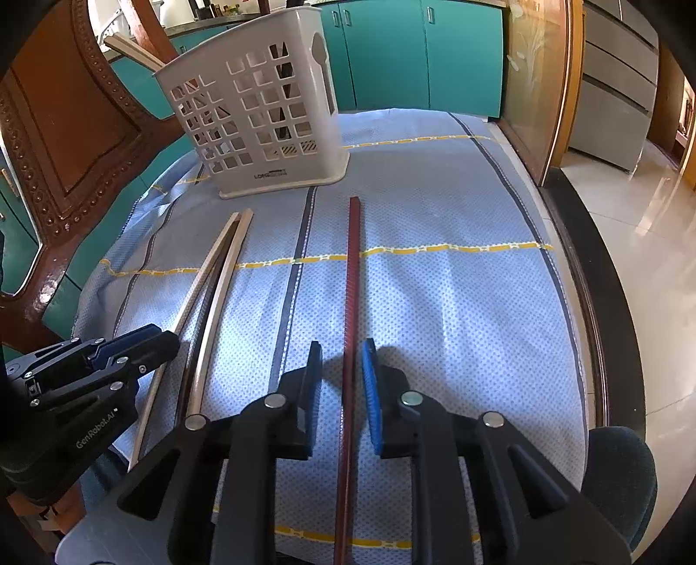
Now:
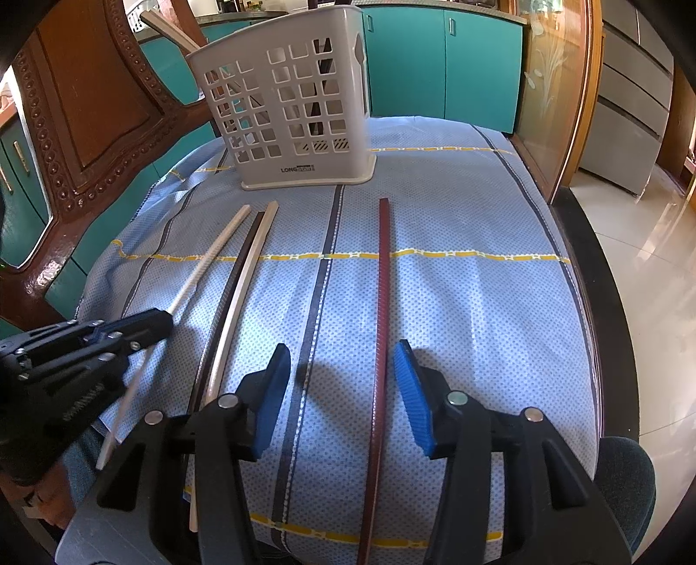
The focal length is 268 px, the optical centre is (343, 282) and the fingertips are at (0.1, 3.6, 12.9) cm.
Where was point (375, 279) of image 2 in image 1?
[344, 280]
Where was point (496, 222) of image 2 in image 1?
[470, 212]
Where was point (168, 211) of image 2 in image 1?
[152, 225]
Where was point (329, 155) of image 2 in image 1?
[299, 158]
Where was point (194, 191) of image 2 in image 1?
[175, 203]
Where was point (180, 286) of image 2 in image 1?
[164, 300]
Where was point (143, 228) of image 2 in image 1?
[129, 245]
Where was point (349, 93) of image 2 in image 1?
[310, 95]
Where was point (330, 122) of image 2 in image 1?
[295, 126]
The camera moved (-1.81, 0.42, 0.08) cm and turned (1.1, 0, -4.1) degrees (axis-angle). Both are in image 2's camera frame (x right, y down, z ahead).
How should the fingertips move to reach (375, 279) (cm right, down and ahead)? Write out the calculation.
In image 1: (344, 280)
Lens distortion: small
Without the rotation = (344, 280) rotated by (-1.1, 0, 4.1) degrees = (344, 285)
Disparity in x = 344 - 375 = -31 px
Pixels from centre = 344 - 343 = 1 px
Depth = (focal length × move right - pixels from centre × move ahead) / disparity = (268 × (-1.81) - 1 × 0.08) / (-31) = (-485.08 - 0.08) / (-31) = -485.16 / (-31) = 15.7 cm
Right of the camera = (x - centre x) × depth / focal length = (375 - 343) × 15.7 / 268 = 1.9 cm
Down from the camera = (y - centre y) × depth / focal length = (279 - 282) × 15.7 / 268 = -0.2 cm
From the fingertips = (right, down, depth) - fingertips = (1.9, -0.2, 15.7) - (0.1, 3.6, 12.9) = (1.8, -3.8, 2.8) cm
Would the fingertips close on that exact spot? no
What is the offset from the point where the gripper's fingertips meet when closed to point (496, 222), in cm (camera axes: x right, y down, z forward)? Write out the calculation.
In image 1: (470, 212)
Lens distortion: too large to triangulate
Depth by eye ≈ 16.8 cm
Right of the camera ≈ 11.1 cm
Down from the camera ≈ -4.3 cm
From the fingertips = (right, down, depth) - fingertips = (11.1, -4.3, 16.8) - (0.1, 3.6, 12.9) = (11.0, -7.9, 3.9) cm
Would the fingertips close on that exact spot? no
